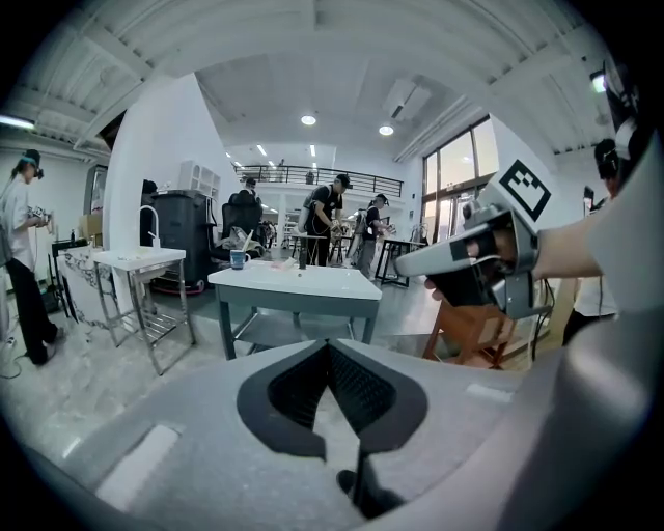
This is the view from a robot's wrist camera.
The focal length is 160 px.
The cup seen at (x=240, y=259) has a depth from the camera of 2.3ft.
The segment joining point (x=230, y=185) and the cup seen at (x=240, y=259) has a length of 14.0ft.
Point (x=201, y=256) is more remote from the camera than point (x=453, y=350) by 0.7ft.
Given point (x=215, y=147) and point (x=258, y=171), the farther one from the lens is point (x=258, y=171).
In camera coordinates, point (x=402, y=225) has a depth of 21.3ft.
Checking point (x=357, y=138) against point (x=230, y=185), the one with less depth is point (x=230, y=185).
